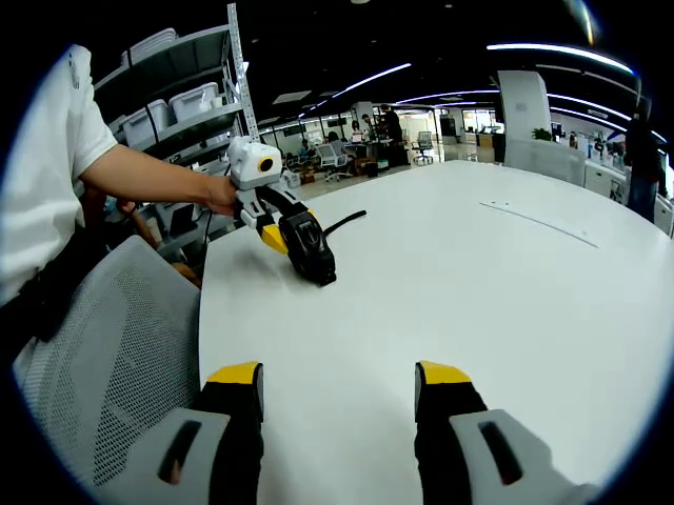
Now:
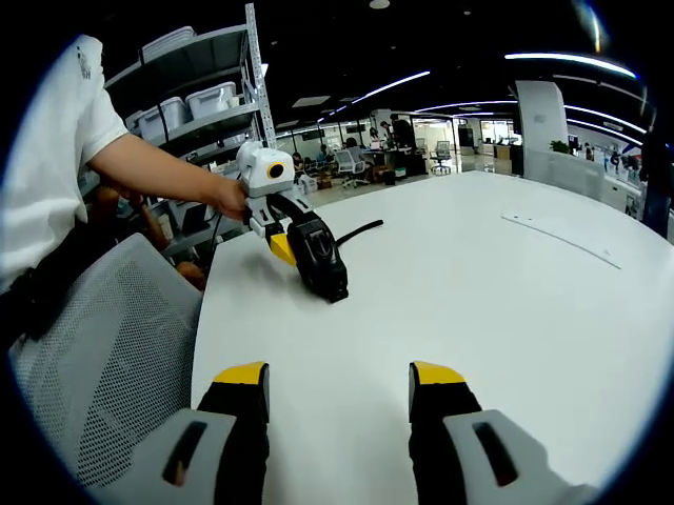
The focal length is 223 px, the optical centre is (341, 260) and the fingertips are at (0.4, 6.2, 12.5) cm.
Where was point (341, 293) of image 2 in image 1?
[329, 277]
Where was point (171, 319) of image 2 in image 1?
[172, 316]
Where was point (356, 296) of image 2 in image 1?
[344, 284]
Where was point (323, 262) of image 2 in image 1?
[313, 250]
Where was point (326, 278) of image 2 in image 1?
[316, 265]
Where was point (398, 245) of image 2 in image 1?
[384, 235]
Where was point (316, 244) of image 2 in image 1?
[305, 234]
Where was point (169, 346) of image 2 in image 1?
[172, 343]
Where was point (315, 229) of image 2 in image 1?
[304, 221]
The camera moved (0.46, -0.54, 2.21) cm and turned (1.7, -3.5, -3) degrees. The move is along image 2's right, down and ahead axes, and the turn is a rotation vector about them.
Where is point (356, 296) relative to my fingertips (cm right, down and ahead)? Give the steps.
In image 1: (344, 284)
Lens distortion: small
With the camera's turn undone = (344, 284) rotated by (-1.7, 3.5, 3) degrees = (356, 291)
Parallax in y = 291 - 296 = -5 px, too small to triangulate
Depth: about 25.5 cm
Right of the camera = (x - centre x) * depth / focal length = (356 - 341) * 25.5 / 223 = 1.7 cm
Down from the camera = (y - centre y) * depth / focal length = (296 - 260) * 25.5 / 223 = 4.1 cm
From the fingertips = (right, down, depth) - fingertips = (1.7, 4.1, 25.5) - (0.4, 6.2, 12.5) = (1.3, -2.1, 13.0) cm
Would closing now pinch that exact spot? no
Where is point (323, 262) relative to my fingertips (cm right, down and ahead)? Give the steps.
In image 1: (313, 250)
Lens distortion: small
With the camera's turn undone = (313, 250) rotated by (-1.7, 3.5, 3) degrees = (327, 256)
Parallax in y = 256 - 262 = -6 px, too small to triangulate
Depth: about 24.7 cm
Right of the camera = (x - centre x) * depth / focal length = (323 - 341) * 24.7 / 223 = -2.0 cm
Down from the camera = (y - centre y) * depth / focal length = (262 - 260) * 24.7 / 223 = 0.2 cm
From the fingertips = (right, down, depth) - fingertips = (-2.0, 0.2, 24.7) - (0.4, 6.2, 12.5) = (-2.4, -6.0, 12.2) cm
Would closing now pinch that exact spot? no
